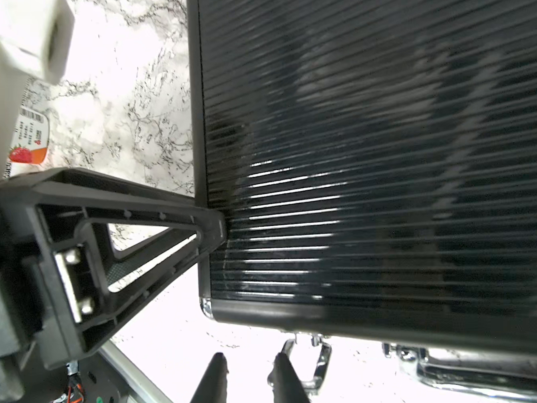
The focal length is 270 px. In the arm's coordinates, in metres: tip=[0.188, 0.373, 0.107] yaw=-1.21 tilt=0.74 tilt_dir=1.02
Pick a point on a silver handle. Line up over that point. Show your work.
Silver handle: pixel (520, 380)
Going straight down, the gripper lands at: (292, 343)
Gap right in the picture: about 0.093 m
Gap up in the picture: about -0.017 m
Picture right, in the arm's axes = (cos(yaw), sin(yaw)) = (cos(-1.21), sin(-1.21)) = (0.353, -0.936)
Picture up, in the arm's axes = (-sin(yaw), cos(yaw)) = (0.936, 0.353)
Move = gap right * picture right + gap up * picture up = 0.093 * (0.353, -0.936) + (-0.017) * (0.936, 0.353) = (0.017, -0.093) m
Goal = tip + move = (0.188, 0.373) + (0.017, -0.093) = (0.205, 0.280) m
Length of the move = sqrt(0.017^2 + (-0.093)^2) = 0.095 m
Lined up already (within 0.02 m)? 0.095 >= 0.02, so no
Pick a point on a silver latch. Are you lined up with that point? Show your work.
Silver latch: pixel (313, 360)
Going straight down, the gripper lands at: (292, 343)
Gap right in the picture: about -0.008 m (measured in the arm's xy plane; from this camera angle, the point appears right of the landing spot)
Gap up in the picture: about -0.027 m
Picture right, in the arm's axes = (cos(yaw), sin(yaw)) = (cos(-1.21), sin(-1.21)) = (0.353, -0.936)
Picture up, in the arm's axes = (-sin(yaw), cos(yaw)) = (0.936, 0.353)
Move = gap right * picture right + gap up * picture up = -0.008 * (0.353, -0.936) + (-0.027) * (0.936, 0.353) = (-0.028, -0.002) m
Goal = tip + move = (0.188, 0.373) + (-0.028, -0.002) = (0.160, 0.371) m
Length of the move = sqrt((-0.028)^2 + (-0.002)^2) = 0.028 m
Lined up (within 0.02 m)? 0.028 >= 0.02, so no
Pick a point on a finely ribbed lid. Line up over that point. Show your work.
Finely ribbed lid: pixel (416, 152)
Going straight down, the gripper lands at: (292, 343)
Gap right in the picture: about 0.054 m
Gap up in the picture: about 0.077 m
Picture right, in the arm's axes = (cos(yaw), sin(yaw)) = (cos(-1.21), sin(-1.21)) = (0.353, -0.936)
Picture up, in the arm's axes = (-sin(yaw), cos(yaw)) = (0.936, 0.353)
Move = gap right * picture right + gap up * picture up = 0.054 * (0.353, -0.936) + 0.077 * (0.936, 0.353) = (0.091, -0.023) m
Goal = tip + move = (0.188, 0.373) + (0.091, -0.023) = (0.279, 0.350) m
Length of the move = sqrt(0.091^2 + (-0.023)^2) = 0.094 m
Lined up already (within 0.02 m)? 0.094 >= 0.02, so no
